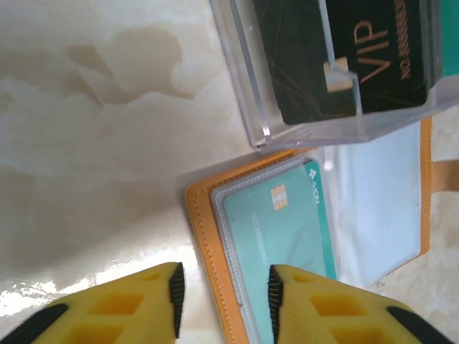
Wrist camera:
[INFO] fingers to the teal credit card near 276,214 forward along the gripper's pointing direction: 41mm
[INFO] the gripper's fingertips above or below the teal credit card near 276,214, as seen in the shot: below
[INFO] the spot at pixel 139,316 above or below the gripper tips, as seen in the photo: below
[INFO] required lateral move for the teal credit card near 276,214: right
